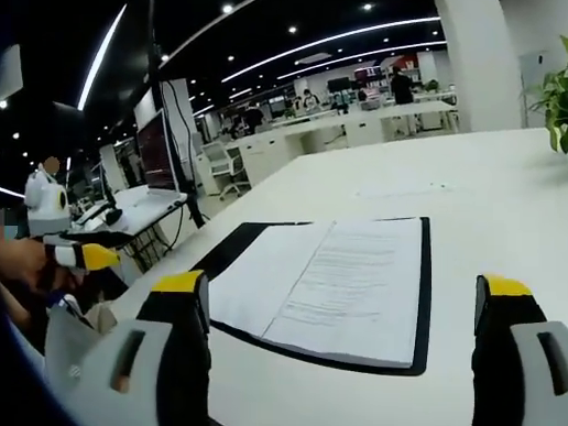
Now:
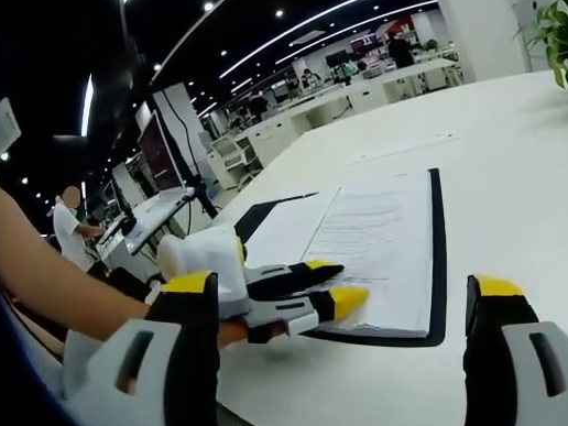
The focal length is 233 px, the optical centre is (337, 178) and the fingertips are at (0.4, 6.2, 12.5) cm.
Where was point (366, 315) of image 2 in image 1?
[356, 344]
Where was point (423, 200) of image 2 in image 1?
[413, 246]
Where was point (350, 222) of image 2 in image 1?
[343, 258]
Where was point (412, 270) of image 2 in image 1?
[399, 309]
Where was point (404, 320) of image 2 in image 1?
[390, 352]
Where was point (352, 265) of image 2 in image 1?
[344, 298]
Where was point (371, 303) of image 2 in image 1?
[360, 334]
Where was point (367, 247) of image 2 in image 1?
[359, 283]
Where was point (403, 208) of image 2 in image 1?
[394, 251]
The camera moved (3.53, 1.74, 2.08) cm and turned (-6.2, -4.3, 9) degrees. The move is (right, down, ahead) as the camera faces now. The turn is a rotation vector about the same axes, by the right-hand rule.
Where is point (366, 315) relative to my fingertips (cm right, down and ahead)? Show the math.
In image 1: (356, 344)
Lens distortion: too large to triangulate
Depth by eye ≈ 20.3 cm
Right of the camera ≈ 3.0 cm
Down from the camera ≈ 13.7 cm
Offset = (right, down, depth) - fingertips = (3.0, 13.7, 20.3) - (0.4, 6.2, 12.5) = (2.6, 7.5, 7.8) cm
Between the fingers? no
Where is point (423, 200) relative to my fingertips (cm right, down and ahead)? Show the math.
In image 1: (413, 246)
Lens distortion: too large to triangulate
Depth by eye ≈ 33.2 cm
Right of the camera ≈ 12.9 cm
Down from the camera ≈ 3.4 cm
Offset = (right, down, depth) - fingertips = (12.9, 3.4, 33.2) - (0.4, 6.2, 12.5) = (12.5, -2.8, 20.7) cm
Between the fingers? no
